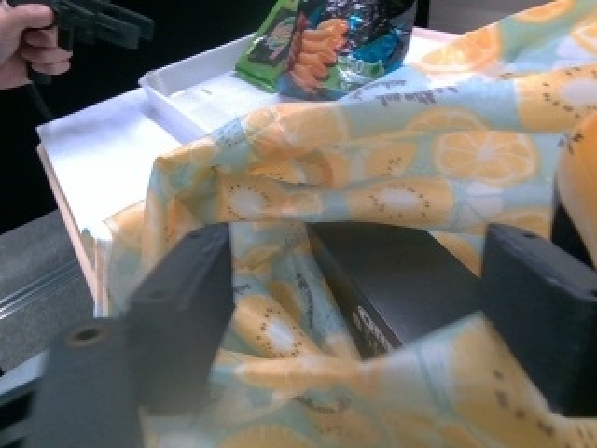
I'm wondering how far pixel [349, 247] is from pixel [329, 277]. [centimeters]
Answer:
2.1 centimeters
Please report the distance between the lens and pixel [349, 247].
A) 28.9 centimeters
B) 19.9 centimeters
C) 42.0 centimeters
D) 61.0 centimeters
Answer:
B
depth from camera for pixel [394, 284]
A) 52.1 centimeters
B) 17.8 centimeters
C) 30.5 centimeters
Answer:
B
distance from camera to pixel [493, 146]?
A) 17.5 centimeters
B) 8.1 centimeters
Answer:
A
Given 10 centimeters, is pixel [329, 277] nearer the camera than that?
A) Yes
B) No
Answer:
B
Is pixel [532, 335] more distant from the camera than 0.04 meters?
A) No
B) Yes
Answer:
B
